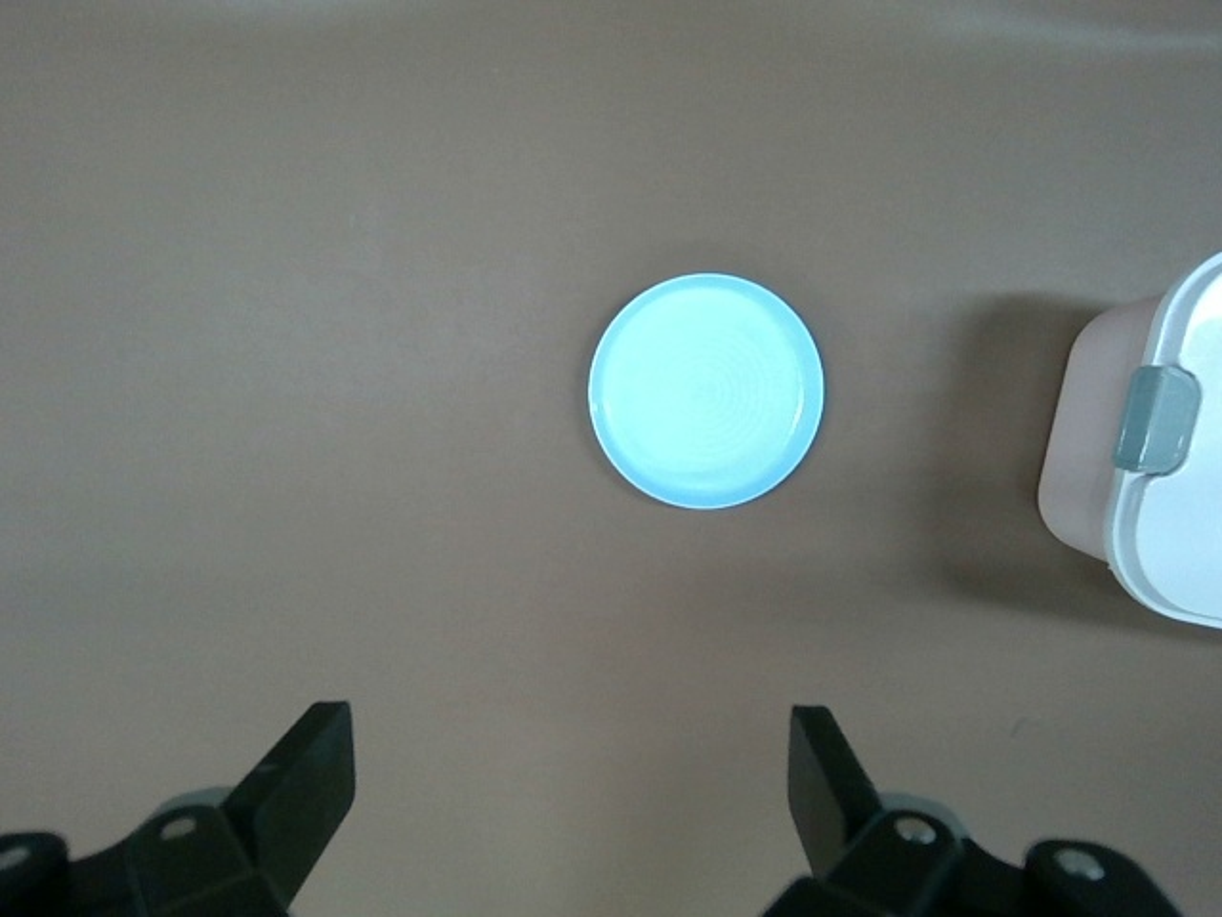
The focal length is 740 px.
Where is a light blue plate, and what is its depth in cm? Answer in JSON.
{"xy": [707, 390], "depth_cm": 60.0}
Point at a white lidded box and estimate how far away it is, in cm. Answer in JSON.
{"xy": [1156, 459], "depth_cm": 44.8}
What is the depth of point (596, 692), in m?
0.631
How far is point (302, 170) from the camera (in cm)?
59.5
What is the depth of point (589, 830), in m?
0.643
